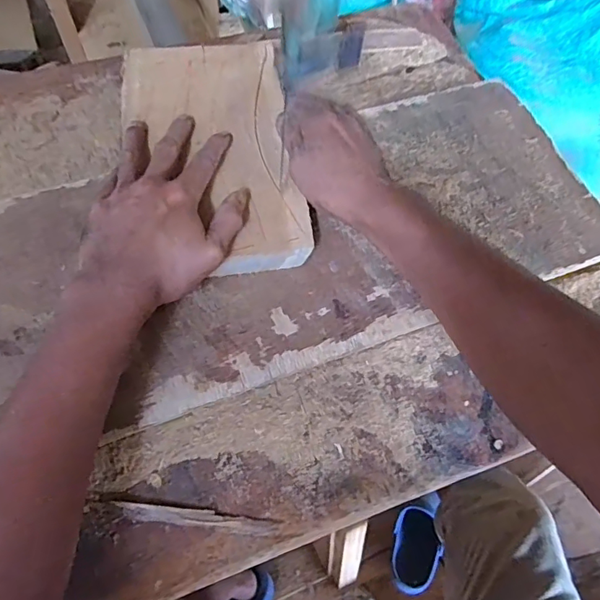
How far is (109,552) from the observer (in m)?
0.307

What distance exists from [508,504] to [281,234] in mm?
479

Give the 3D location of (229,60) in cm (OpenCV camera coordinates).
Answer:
(-7.1, -23.8, 49.2)

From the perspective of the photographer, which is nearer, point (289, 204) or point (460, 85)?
point (289, 204)

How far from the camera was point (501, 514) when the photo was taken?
60.6 centimetres

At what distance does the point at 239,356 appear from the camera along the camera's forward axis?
0.372 m

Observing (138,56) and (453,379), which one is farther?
(138,56)

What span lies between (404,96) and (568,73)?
2.506 feet

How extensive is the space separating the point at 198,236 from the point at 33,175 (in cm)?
19.7

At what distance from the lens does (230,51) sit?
0.499 m

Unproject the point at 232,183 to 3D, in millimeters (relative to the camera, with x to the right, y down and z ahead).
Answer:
(-59, -100, 420)

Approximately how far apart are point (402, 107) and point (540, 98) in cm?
76.7

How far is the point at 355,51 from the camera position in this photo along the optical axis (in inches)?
12.99

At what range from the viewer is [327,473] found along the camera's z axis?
13.62 inches

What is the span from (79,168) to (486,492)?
0.639 meters

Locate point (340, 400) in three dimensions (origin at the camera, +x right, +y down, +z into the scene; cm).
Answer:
(3.2, 8.0, 37.3)

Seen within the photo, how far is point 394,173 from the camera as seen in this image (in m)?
0.476

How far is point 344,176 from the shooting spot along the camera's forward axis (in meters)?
0.394

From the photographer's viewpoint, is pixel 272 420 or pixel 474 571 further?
pixel 474 571

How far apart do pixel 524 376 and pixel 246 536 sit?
215 millimetres

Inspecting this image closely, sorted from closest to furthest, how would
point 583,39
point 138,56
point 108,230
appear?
1. point 108,230
2. point 138,56
3. point 583,39

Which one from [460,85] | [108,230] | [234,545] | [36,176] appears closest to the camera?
[234,545]

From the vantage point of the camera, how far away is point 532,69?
3.612 feet
